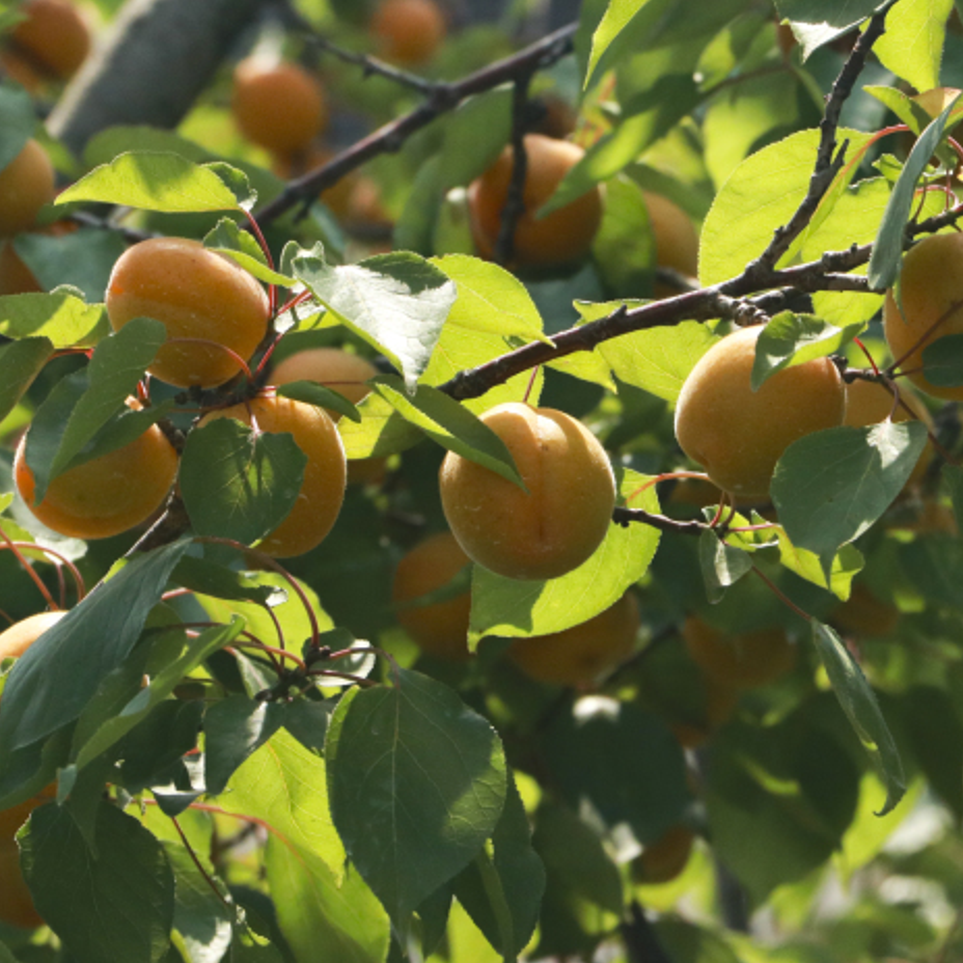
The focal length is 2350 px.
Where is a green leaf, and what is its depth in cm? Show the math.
Pixel: (411, 785)
Edge pixels: (407, 671), (414, 908)
Span in the image = sqrt((414 - 407)^2 + (908 - 671)^2) = 237 px
True span ≈ 5.6 cm
Depth = focal length * true span / span in the image = 2350 * 5.6 / 237 = 55.5 cm
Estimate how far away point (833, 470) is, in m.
0.567
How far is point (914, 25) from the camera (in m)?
0.655
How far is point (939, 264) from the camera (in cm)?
60.6
